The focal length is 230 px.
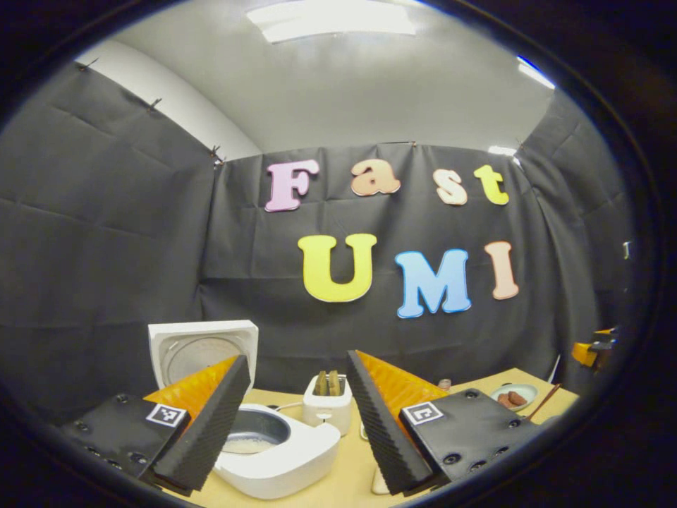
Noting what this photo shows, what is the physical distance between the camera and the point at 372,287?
96.2 centimetres

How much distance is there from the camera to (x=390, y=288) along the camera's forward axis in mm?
955

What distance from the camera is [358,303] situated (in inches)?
37.24

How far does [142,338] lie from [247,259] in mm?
662

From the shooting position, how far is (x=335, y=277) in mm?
984

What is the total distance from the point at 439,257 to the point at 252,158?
4.265ft

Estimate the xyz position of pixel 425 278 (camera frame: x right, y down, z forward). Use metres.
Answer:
(0.397, 0.120, 0.959)

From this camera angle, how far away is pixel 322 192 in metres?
1.137

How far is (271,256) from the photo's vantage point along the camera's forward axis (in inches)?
40.58

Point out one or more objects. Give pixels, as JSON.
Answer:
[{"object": "table", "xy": [354, 473]}]

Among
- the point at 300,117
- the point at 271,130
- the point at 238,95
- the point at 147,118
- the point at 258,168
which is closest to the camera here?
the point at 147,118

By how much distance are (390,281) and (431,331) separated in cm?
32.6

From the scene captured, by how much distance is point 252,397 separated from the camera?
2.449 ft

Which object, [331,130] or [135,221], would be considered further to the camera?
[331,130]

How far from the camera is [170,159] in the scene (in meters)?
0.838

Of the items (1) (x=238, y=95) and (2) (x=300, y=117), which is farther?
(2) (x=300, y=117)

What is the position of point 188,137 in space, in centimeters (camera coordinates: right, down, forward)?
(-86.4, -82.5, 96.7)

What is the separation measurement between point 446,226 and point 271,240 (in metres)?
0.865
